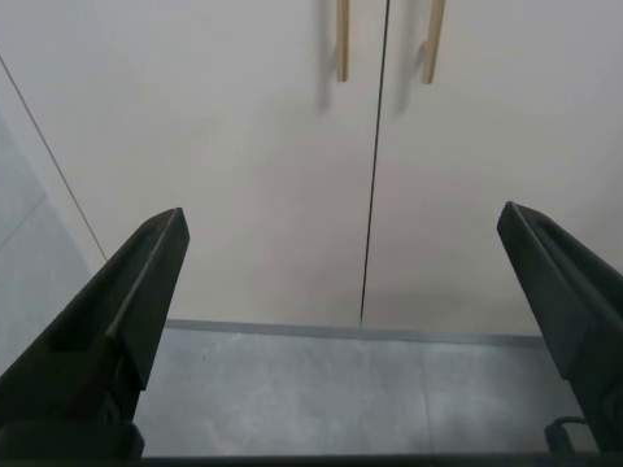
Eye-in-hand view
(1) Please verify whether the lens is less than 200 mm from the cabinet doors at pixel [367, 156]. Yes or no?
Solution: No
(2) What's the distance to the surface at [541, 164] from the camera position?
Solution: 498 mm
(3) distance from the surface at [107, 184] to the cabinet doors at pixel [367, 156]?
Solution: 350 mm
